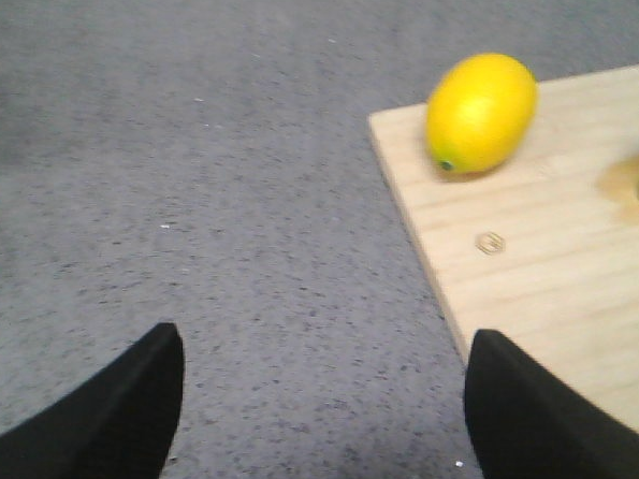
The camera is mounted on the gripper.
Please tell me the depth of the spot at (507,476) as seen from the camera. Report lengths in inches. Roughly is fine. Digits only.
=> 4
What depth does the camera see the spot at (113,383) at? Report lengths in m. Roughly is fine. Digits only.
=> 0.09
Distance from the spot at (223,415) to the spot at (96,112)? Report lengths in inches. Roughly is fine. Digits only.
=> 11
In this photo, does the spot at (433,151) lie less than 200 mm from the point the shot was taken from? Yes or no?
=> no
